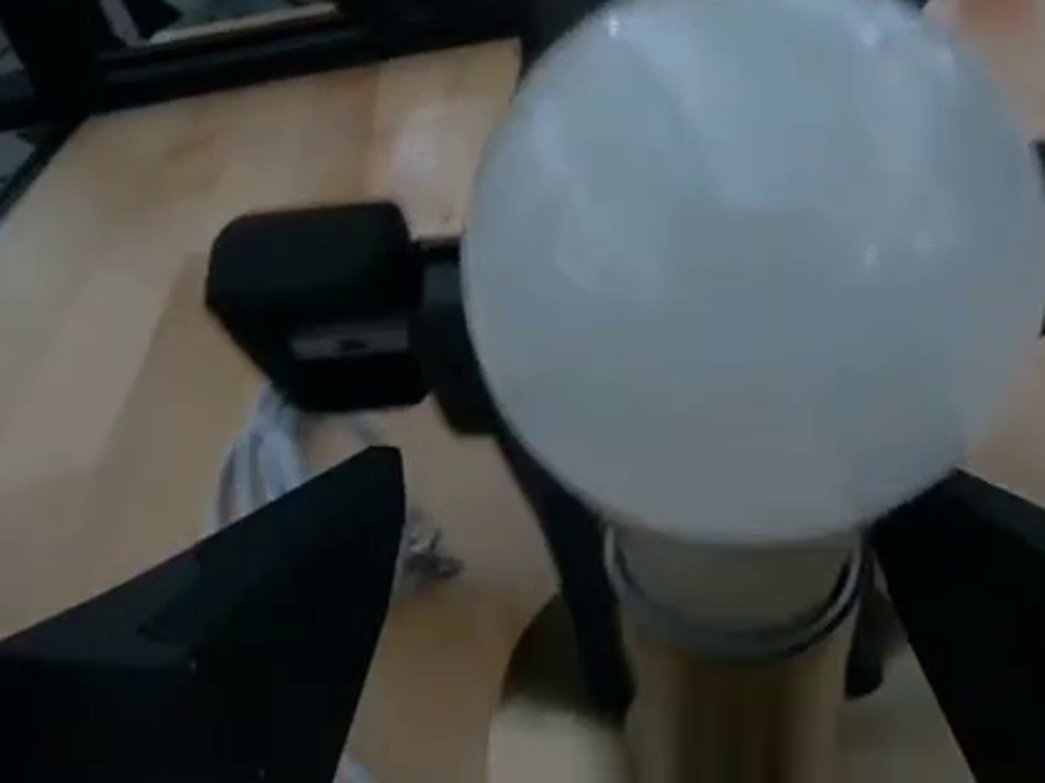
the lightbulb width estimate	5 centimeters
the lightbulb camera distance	7 centimeters
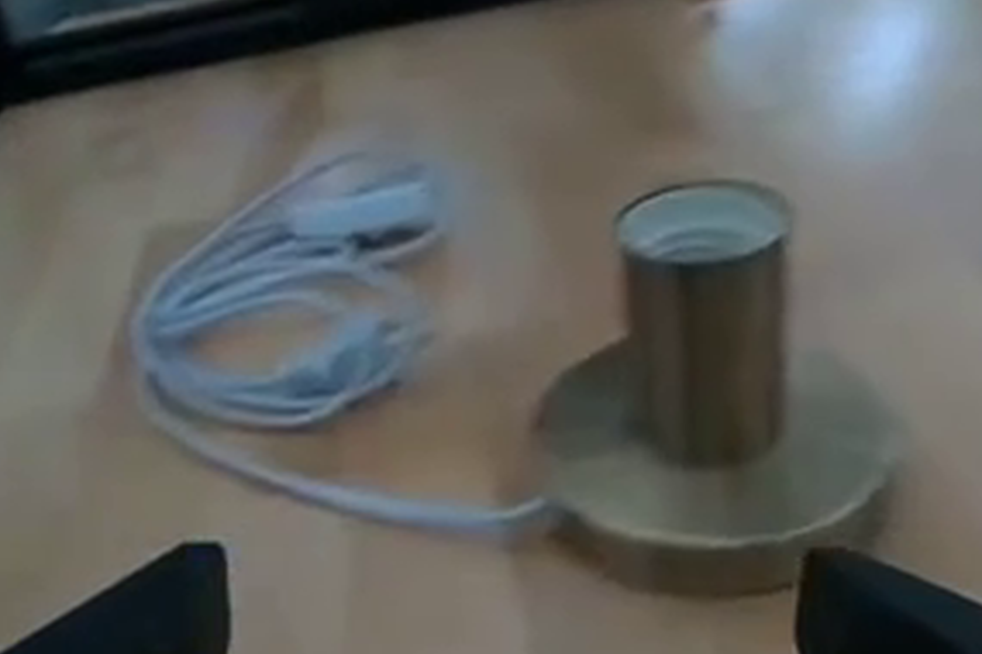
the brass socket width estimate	4 centimeters
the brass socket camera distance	28 centimeters
